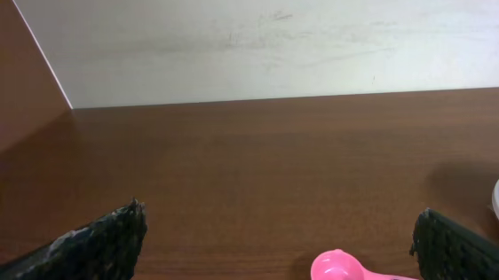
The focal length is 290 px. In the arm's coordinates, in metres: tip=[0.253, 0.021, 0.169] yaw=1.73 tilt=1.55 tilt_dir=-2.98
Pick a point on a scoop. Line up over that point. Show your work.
Scoop: pixel (336, 266)
Going straight down, the gripper lands: below the image
Gap right in the image ≈ 0.032 m
Gap up in the image ≈ 0.099 m
Image right, in the arm's axes = (cos(yaw), sin(yaw)) = (cos(1.73), sin(1.73)) = (-0.159, 0.987)
Image up, in the arm's axes = (-sin(yaw), cos(yaw)) = (-0.987, -0.159)
Move = gap right * image right + gap up * image up = 0.032 * (-0.159, 0.987) + 0.099 * (-0.987, -0.159) = (-0.103, 0.016) m
New position = tip + move = (0.253, 0.021) + (-0.103, 0.016) = (0.150, 0.037) m
Distance to move = sqrt((-0.103)^2 + 0.016^2) = 0.104 m
Lined up to begin with (within 0.02 m)? 0.104 >= 0.02, so no
